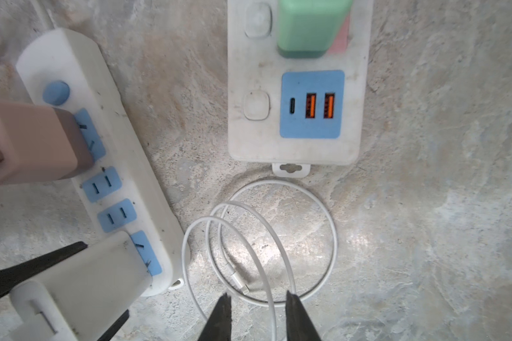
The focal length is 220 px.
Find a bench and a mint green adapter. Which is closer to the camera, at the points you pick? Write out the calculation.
Bench: pixel (465, 209), depth: about 14.8 cm
Mint green adapter: pixel (313, 13), depth: about 7.8 cm
Compare the depths: 7.8 < 14.8
Closer: mint green adapter
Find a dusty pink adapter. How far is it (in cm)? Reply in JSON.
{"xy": [25, 141], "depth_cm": 13.2}
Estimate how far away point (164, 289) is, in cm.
17.3
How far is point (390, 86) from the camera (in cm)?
14.5
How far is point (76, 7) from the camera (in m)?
0.177
